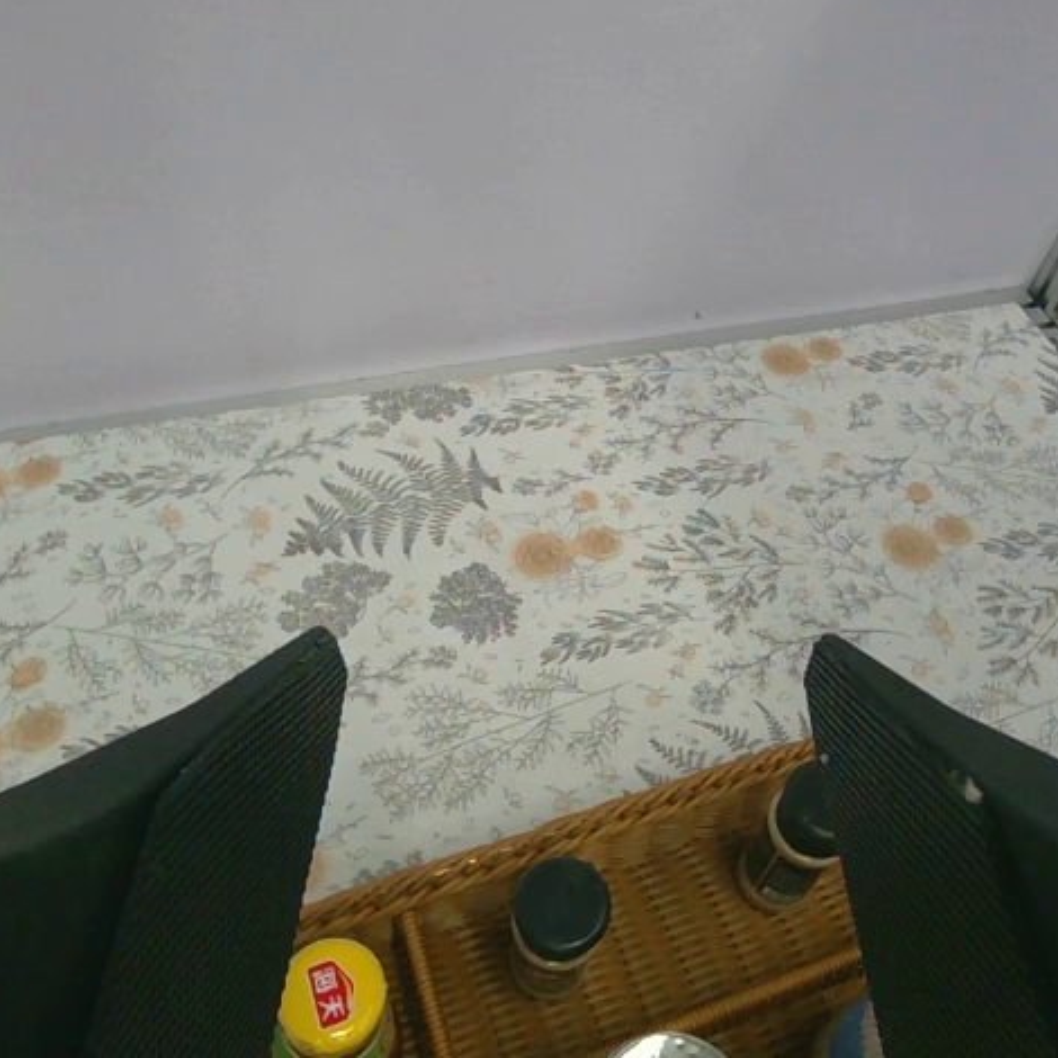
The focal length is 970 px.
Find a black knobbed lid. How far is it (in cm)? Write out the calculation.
Location: (563, 906)
Edges: (514, 909), (611, 909)
Size in the image = 611 - 514 = 97 px
True size ≈ 4.0 cm
Depth = focal length * true size / size in the image = 970 * 4.0 / 97 = 40.0 cm
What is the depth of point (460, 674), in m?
0.595
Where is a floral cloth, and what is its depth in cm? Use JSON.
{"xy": [577, 541], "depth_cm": 66.9}
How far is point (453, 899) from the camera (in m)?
0.462
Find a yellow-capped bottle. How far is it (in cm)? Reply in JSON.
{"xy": [332, 1018], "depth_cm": 29.2}
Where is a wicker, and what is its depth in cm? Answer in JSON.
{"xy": [716, 969], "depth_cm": 49.2}
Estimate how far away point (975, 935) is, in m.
0.088
